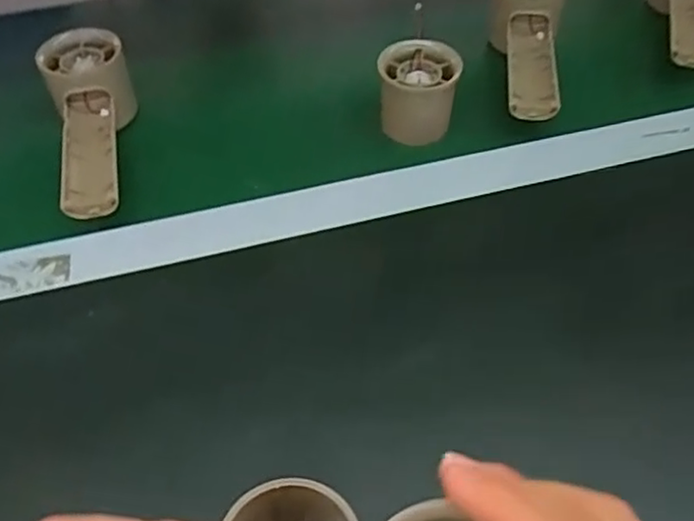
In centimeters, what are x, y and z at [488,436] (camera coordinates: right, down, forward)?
(8.9, 11.1, 42.1)

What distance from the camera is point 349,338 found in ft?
1.421

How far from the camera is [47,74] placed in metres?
0.469

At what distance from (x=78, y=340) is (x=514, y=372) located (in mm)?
265

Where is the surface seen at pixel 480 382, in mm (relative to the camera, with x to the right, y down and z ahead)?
(86, 79, 432)

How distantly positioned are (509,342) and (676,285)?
0.352ft

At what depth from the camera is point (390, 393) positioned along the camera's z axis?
430 mm

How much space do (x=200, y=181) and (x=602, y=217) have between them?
281 mm

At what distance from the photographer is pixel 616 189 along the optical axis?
17.54 inches

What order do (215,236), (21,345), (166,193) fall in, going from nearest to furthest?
(21,345)
(215,236)
(166,193)

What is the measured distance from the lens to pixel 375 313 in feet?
1.436

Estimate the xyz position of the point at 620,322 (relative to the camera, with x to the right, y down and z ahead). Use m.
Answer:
(0.171, 0.039, 0.419)

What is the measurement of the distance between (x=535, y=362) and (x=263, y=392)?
0.567ft

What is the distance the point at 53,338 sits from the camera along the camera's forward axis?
375 mm

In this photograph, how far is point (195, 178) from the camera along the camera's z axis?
1.627 ft

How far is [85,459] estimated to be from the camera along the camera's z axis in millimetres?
366

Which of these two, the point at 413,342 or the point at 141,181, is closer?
the point at 413,342

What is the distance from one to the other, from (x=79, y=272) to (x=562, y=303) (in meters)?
0.304

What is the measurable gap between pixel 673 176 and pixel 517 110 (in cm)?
11.2

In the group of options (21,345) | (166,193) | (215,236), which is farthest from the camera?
(166,193)

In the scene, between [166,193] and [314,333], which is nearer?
[314,333]

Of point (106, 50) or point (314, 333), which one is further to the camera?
point (106, 50)

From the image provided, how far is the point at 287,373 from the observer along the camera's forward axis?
0.420 meters
